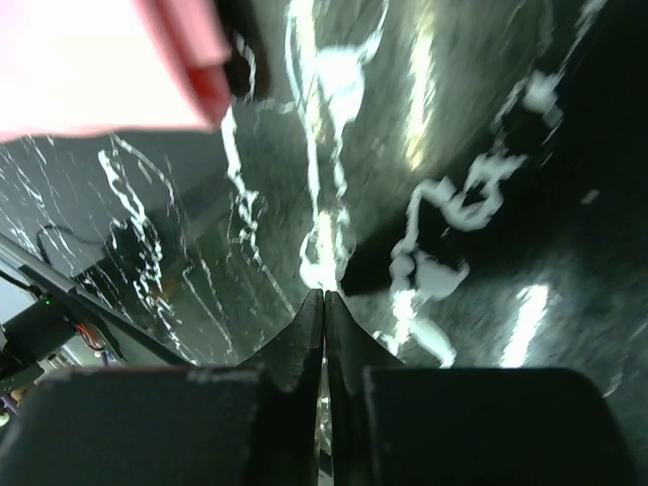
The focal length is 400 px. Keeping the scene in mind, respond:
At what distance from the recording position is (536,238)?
0.306 ft

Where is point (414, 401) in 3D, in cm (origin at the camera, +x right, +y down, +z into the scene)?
(0.7, 1.3, 3.3)

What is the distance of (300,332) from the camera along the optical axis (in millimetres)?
101

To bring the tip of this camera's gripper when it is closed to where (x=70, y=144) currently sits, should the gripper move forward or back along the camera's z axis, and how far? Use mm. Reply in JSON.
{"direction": "forward", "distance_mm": 66}

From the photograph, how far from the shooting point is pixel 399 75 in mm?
89

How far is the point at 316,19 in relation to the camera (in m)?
0.092

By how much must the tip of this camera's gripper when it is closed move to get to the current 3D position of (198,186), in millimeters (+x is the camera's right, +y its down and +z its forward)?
(-52, -45, 16)

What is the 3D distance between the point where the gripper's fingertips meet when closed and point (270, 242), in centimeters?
3.1

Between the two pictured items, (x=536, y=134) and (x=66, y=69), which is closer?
(x=536, y=134)

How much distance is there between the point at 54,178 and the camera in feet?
0.864

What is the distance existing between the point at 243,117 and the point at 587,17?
9.3 centimetres

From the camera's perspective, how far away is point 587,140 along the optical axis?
0.075m

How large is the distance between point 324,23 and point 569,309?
9.2cm

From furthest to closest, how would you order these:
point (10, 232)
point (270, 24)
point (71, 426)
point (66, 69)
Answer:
point (10, 232) → point (66, 69) → point (270, 24) → point (71, 426)

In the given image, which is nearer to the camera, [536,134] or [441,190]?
[536,134]

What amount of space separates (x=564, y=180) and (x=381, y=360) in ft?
0.176

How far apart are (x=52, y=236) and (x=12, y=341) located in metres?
0.179

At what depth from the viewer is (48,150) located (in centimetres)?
24.0

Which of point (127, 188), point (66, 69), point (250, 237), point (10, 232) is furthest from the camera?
point (10, 232)

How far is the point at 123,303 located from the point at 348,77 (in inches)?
13.15

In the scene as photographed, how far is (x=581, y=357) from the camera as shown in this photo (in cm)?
10.6

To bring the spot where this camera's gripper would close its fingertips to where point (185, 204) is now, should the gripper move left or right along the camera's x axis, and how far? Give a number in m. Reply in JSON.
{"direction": "left", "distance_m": 0.063}

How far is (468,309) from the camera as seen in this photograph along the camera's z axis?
0.391ft

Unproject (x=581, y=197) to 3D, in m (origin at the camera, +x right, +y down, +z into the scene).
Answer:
(0.053, -0.010, 0.082)

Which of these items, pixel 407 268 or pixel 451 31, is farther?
pixel 407 268

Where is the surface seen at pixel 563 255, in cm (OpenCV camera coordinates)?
(5.5, 0.2, 9.2)
